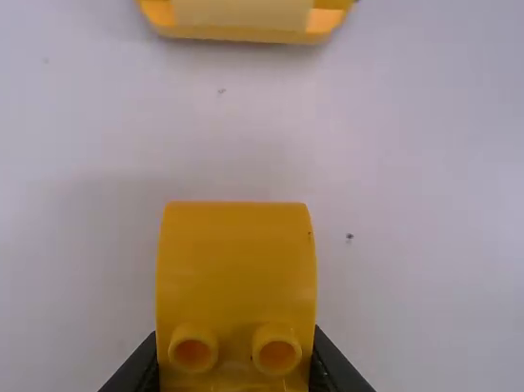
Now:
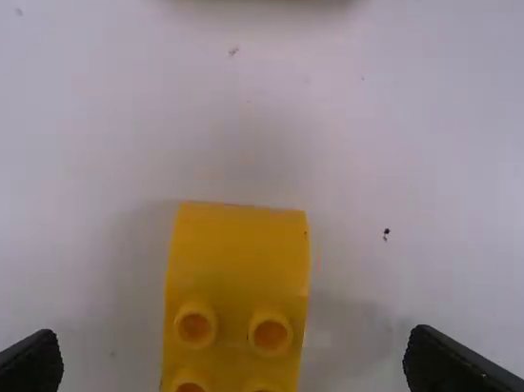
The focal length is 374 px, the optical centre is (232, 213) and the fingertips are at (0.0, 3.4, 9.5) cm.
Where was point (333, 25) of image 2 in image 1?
[304, 70]
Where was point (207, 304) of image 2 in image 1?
[205, 327]
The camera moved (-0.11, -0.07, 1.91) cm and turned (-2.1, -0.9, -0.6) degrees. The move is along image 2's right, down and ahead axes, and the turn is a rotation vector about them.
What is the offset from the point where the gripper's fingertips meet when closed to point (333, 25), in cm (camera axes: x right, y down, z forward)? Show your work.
Same point in image 1: (304, 70)
Lens distortion: small
With the camera's turn undone = (304, 70) rotated by (2.1, 0.9, 0.6) degrees = (313, 54)
Disparity in y = 54 − 25 = 29 px
Pixels from centre = 54 − 213 = -159 px
Depth = (focal length × move down − pixels from centre × move ahead) ÷ disparity = (374 × (-0.07) − (-159) × 1.91) ÷ 29 = (-26.18 − (-303.69)) ÷ 29 = 277.51 ÷ 29 = 9.6 cm
Right of the camera = (x − centre x) × depth ÷ focal length = (333 − 232) × 9.6 ÷ 374 = 2.6 cm
Down from the camera = (y − centre y) × depth ÷ focal length = (25 − 213) × 9.6 ÷ 374 = -4.8 cm
Offset = (right, down, depth) − fingertips = (2.6, -4.8, 9.6) − (0.0, 3.4, 9.5) = (2.6, -8.2, 0.1) cm
Would closing now pinch that exact spot? no
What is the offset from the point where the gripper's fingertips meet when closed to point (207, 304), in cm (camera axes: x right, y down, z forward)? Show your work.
Same point in image 1: (205, 327)
Lens distortion: small
With the camera's turn undone = (205, 327) rotated by (2.1, 0.9, 0.6) degrees = (210, 312)
Disparity in y = 312 − 304 = 8 px, too small to triangulate
Depth by eye ≈ 7.9 cm
Right of the camera = (x − centre x) × depth ÷ focal length = (207 − 232) × 7.9 ÷ 374 = -0.5 cm
Down from the camera = (y − centre y) × depth ÷ focal length = (304 − 213) × 7.9 ÷ 374 = 1.9 cm
Offset = (right, down, depth) − fingertips = (-0.5, 1.9, 7.9) − (0.0, 3.4, 9.5) = (-0.5, -1.5, -1.6) cm
Would closing now pinch that exact spot? no
